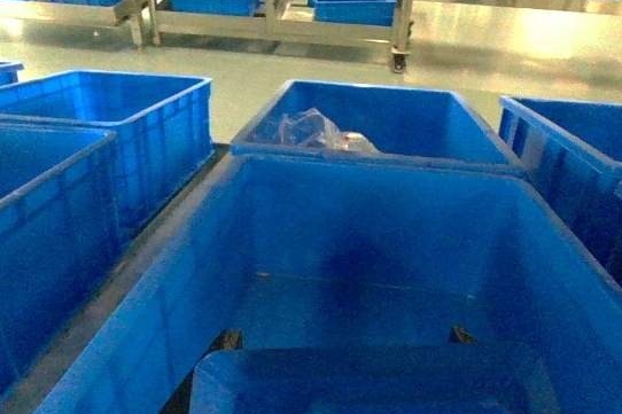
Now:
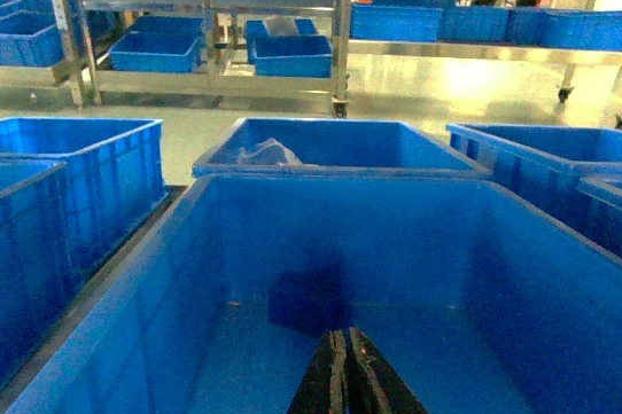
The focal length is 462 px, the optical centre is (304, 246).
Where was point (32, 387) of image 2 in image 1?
[67, 376]
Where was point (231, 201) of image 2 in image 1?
[264, 181]
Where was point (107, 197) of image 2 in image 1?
[154, 160]
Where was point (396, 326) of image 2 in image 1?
[412, 311]
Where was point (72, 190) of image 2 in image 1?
[122, 157]
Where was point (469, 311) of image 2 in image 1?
[486, 303]
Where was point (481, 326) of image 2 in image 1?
[494, 320]
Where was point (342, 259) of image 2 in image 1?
[366, 243]
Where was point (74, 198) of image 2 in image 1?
[123, 164]
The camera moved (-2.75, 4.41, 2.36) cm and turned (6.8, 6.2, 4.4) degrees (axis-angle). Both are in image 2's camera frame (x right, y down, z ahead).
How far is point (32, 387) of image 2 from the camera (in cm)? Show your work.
In image 1: (67, 376)
Lens distortion: small
Without the rotation = (67, 376) rotated by (-6.8, -6.2, -4.4) degrees = (1, 471)
Parallax in y = 471 − 387 = 84 px
Pixels from centre = 471 − 246 = 225 px
Depth = (focal length × move down − pixels from centre × move ahead) ÷ parallax = (462 × 4.41 − 225 × 2.36) ÷ 84 = (2037.42 − 531) ÷ 84 = 1506.42 ÷ 84 = 17.9 cm
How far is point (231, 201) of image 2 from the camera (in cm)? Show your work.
In image 1: (264, 181)
Lens distortion: small
Without the rotation = (264, 181) rotated by (-6.8, -6.2, -4.4) degrees = (211, 241)
Parallax in y = 241 − 201 = 40 px
Pixels from centre = 241 − 246 = -5 px
Depth = (focal length × move down − pixels from centre × move ahead) ÷ parallax = (462 × 4.41 − (-5) × 2.36) ÷ 40 = (2037.42 − (-11.8)) ÷ 40 = 2049.22 ÷ 40 = 51.2 cm
